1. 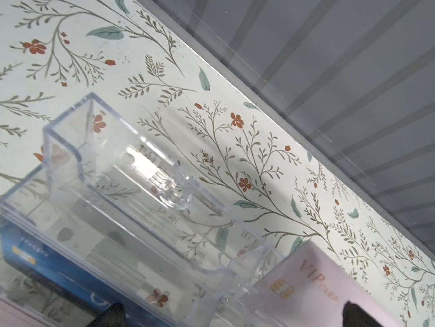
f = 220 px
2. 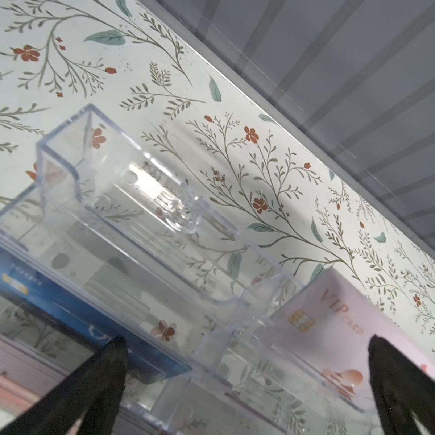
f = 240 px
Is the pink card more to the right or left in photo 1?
Right.

